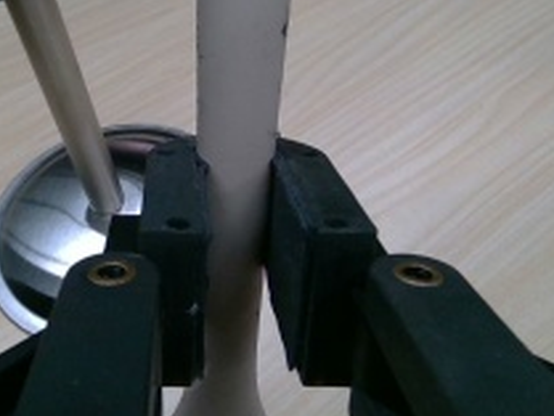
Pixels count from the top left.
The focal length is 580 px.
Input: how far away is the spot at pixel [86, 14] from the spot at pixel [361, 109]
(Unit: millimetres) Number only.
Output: 232
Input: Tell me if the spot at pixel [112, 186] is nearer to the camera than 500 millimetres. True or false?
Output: true
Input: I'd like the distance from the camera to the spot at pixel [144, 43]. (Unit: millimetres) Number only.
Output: 406
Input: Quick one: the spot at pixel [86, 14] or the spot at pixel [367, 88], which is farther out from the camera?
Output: spot at pixel [86, 14]
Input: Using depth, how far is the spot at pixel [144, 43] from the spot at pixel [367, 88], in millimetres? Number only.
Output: 162
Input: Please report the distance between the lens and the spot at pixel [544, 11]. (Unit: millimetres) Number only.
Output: 408
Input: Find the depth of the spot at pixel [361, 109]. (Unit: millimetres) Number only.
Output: 358
